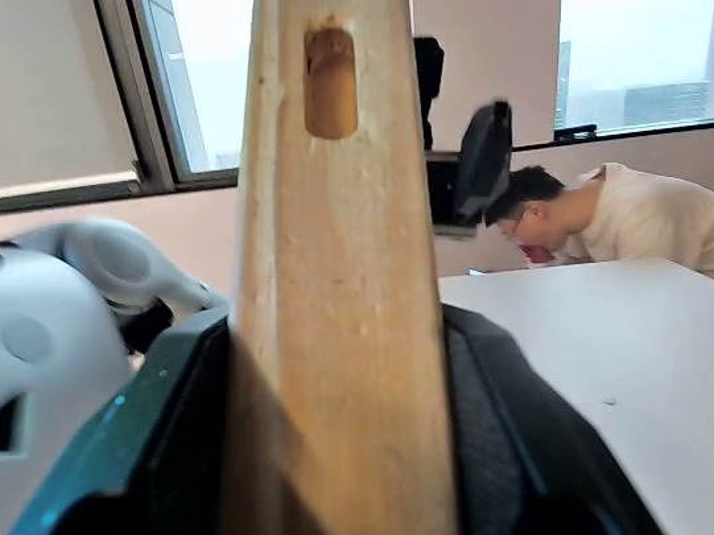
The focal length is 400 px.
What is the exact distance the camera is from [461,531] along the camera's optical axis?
0.063 meters

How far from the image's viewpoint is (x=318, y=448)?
2.57 inches

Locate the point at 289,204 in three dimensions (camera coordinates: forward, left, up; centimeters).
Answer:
(8.5, 1.4, 1.3)

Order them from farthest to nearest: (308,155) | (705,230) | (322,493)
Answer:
(705,230) → (308,155) → (322,493)

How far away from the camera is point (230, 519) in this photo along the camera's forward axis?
6.4 centimetres

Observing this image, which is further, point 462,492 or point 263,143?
point 263,143

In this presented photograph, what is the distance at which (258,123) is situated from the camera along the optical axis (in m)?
0.091

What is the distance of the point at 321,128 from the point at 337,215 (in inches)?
0.90

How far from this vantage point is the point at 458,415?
0.224 ft

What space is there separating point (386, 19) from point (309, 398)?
0.308 ft

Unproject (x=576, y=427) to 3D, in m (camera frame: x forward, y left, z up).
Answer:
(0.055, -0.030, -0.022)

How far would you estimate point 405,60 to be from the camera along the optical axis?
99 mm

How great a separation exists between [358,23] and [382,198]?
51 millimetres

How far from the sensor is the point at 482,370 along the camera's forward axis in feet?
0.203

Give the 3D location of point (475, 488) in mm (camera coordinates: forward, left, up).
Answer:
(60, -18, -34)

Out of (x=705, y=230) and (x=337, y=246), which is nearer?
(x=337, y=246)

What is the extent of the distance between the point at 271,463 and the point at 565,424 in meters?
0.046

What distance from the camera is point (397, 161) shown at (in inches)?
3.49

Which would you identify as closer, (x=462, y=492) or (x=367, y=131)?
(x=462, y=492)

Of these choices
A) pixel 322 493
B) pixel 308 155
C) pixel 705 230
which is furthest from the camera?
pixel 705 230

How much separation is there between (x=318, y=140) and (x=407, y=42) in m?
0.036

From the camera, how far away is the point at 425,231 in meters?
0.084

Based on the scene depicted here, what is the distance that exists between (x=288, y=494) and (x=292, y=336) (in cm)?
2.6
